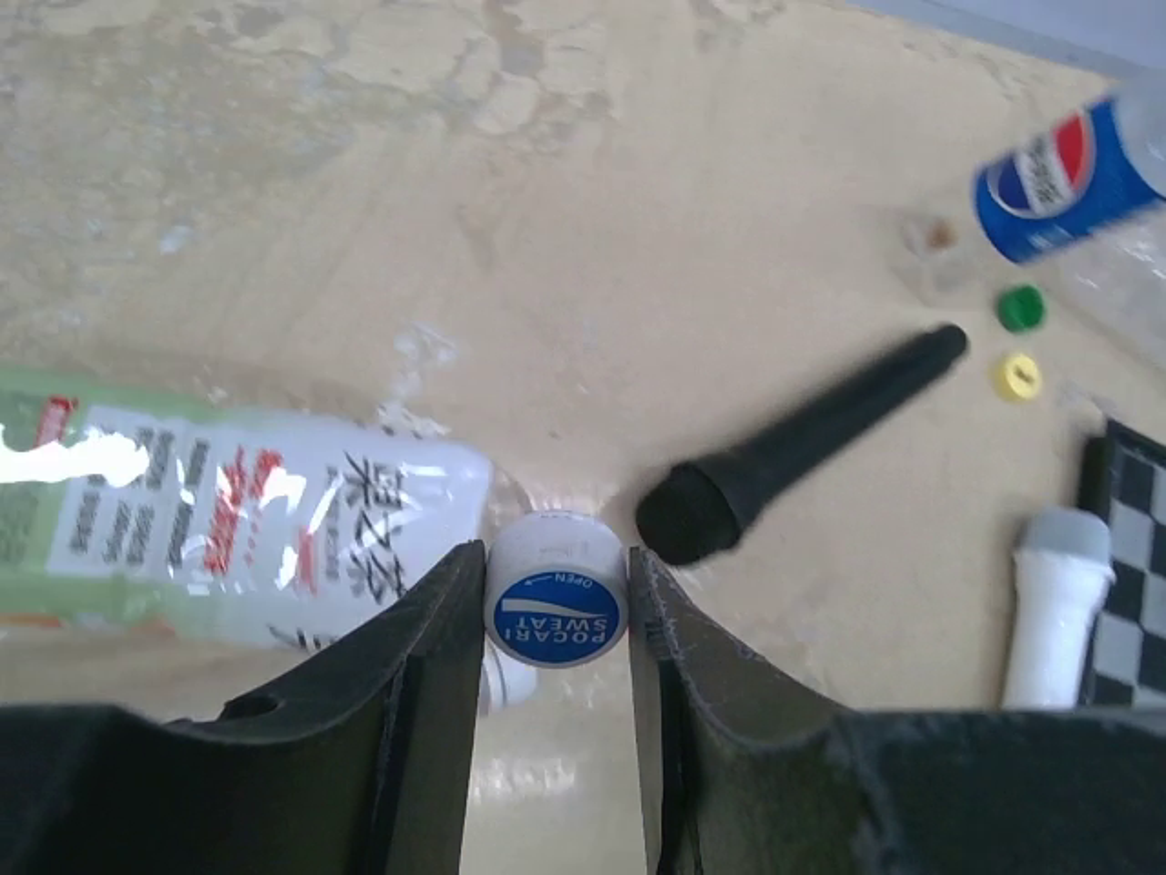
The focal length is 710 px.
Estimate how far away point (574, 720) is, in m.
0.332
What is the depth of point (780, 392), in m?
0.396
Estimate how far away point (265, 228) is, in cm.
31.6
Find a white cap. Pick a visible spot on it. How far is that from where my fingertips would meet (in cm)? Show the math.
Where the fingertips would meet: pixel (555, 560), depth ≈ 14.8 cm
White cap: pixel (556, 606), depth ≈ 14.0 cm
Ahead = object depth - fingertip depth = 14.0 - 14.8 = -0.8 cm
Right of the fingertips ≈ 0.1 cm
Down from the fingertips ≈ 0.8 cm
Straight-line distance = √(ahead² + right² + down²) = √((-0.8)² + 0.1² + 0.8²) = 1.1 cm
